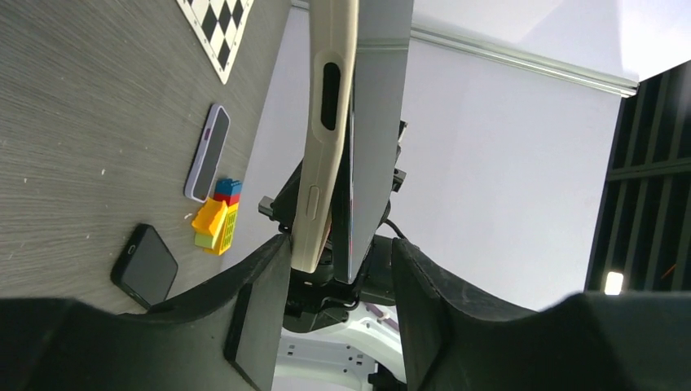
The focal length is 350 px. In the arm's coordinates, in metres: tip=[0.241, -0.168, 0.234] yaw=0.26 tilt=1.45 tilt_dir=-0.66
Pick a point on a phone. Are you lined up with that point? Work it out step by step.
Phone: at (371, 147)
Where the gripper would land, going straight down: (337, 239)
Offset right in the picture ≈ 0.042 m
Offset up in the picture ≈ 0.010 m
Picture right, in the arm's axes = (cos(yaw), sin(yaw)) = (cos(0.26), sin(0.26)) = (0.966, 0.257)
Picture up, in the arm's axes = (-sin(yaw), cos(yaw)) = (-0.257, 0.966)
Move = offset right × picture right + offset up × picture up = 0.042 × (0.966, 0.257) + 0.010 × (-0.257, 0.966) = (0.038, 0.020) m
Goal = tip + move = (0.241, -0.168) + (0.038, 0.020) = (0.279, -0.148) m
Distance to move = √(0.038² + 0.020²) = 0.043 m
Lined up (within 0.02 m)? 0.043 ≥ 0.02, so no
